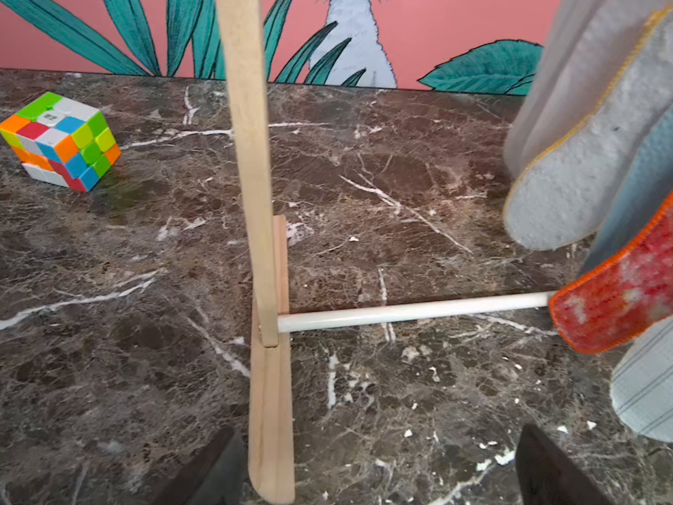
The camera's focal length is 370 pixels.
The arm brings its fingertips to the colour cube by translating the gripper 27.3 cm left, 1.7 cm up and 25.8 cm forward.
